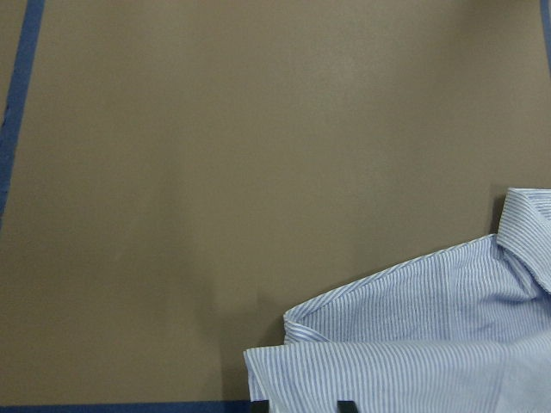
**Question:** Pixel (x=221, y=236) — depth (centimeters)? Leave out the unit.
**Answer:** 23.9

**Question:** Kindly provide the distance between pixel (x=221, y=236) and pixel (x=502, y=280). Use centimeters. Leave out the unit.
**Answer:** 19.3

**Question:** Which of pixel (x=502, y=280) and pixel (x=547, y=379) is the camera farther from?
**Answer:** pixel (x=502, y=280)

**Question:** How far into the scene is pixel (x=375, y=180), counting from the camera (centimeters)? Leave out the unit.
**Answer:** 27.2

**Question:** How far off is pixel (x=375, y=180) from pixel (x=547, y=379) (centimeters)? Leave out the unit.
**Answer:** 15.8

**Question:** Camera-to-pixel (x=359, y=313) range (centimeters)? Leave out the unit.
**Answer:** 24.6

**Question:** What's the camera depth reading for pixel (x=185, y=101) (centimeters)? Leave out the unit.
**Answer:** 25.4

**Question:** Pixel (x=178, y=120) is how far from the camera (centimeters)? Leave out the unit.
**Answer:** 25.0

